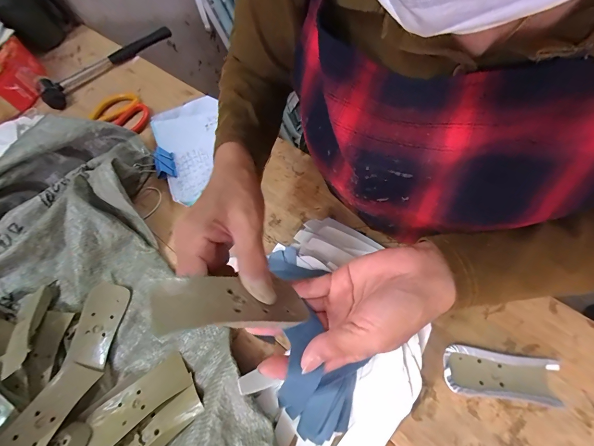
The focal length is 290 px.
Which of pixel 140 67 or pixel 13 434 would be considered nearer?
pixel 13 434

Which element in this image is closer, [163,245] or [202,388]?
[202,388]

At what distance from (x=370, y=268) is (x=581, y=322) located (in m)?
0.285

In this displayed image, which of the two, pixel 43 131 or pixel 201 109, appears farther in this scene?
pixel 201 109

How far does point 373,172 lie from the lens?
214 mm

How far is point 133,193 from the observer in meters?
0.442

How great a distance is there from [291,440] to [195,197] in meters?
0.328

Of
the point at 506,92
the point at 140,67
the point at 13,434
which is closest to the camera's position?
the point at 506,92

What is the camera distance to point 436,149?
0.186 meters

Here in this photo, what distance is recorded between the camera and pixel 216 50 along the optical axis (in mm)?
998

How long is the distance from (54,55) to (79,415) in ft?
2.173

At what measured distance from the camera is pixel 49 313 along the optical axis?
355 millimetres

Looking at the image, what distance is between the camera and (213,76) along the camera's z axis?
1.018 metres

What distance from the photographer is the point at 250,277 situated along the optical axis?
20.1 cm

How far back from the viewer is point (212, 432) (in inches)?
10.88

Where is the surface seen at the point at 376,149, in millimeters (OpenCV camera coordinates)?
(57, -53, 209)

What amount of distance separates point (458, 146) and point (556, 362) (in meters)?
0.288

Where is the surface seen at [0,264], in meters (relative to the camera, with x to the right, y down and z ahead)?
(-0.365, 0.051, 0.358)

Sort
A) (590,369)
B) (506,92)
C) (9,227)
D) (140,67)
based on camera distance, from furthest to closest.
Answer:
(140,67) > (9,227) > (590,369) > (506,92)

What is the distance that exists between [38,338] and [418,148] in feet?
1.472

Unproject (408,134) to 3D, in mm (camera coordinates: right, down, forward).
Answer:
(76, -61, 199)

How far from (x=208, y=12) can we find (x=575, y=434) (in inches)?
41.89

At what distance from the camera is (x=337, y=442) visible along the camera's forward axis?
293 mm
